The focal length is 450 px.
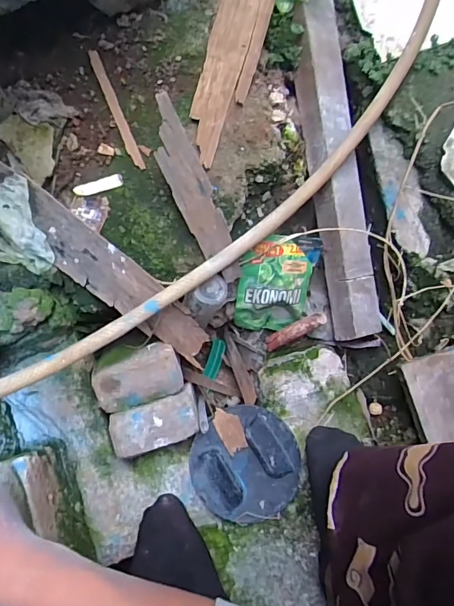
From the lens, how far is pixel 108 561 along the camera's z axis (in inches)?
22.04

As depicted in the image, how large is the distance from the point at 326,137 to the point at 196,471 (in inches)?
18.08

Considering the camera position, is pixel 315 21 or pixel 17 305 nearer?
pixel 17 305

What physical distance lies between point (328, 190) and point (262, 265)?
0.130 m

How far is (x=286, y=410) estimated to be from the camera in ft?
1.909

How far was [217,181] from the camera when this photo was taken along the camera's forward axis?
541mm

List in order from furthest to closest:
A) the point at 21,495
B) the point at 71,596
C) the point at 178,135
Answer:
the point at 178,135
the point at 21,495
the point at 71,596

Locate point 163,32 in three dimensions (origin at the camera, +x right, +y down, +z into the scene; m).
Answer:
(-0.077, -0.329, 0.547)

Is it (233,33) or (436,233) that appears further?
(436,233)

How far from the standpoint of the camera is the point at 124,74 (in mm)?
549

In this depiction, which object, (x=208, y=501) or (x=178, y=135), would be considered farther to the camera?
(x=208, y=501)

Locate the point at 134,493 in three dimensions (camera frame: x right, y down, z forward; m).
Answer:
(-0.119, 0.243, 0.573)

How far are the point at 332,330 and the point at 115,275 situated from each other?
1.003 feet

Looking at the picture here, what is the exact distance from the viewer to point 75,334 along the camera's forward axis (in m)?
0.587

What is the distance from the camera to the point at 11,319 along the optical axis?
51.7 cm

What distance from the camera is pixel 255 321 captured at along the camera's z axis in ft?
2.131

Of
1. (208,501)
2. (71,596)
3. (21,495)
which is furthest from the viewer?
(208,501)

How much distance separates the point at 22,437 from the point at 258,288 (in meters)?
0.360

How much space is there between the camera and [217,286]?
0.566m

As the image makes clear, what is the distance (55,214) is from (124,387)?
22.5 cm

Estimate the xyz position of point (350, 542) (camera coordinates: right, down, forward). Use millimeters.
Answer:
(118, 229, 428)

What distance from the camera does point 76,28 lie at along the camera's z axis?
54.6 centimetres

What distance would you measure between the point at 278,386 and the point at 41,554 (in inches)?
13.97
